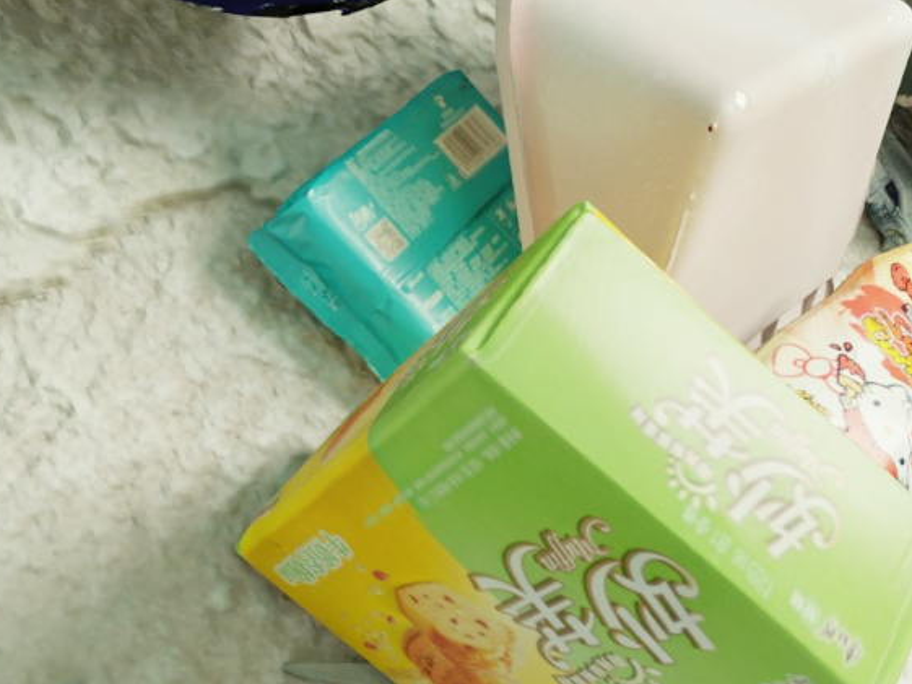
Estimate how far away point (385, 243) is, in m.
0.611
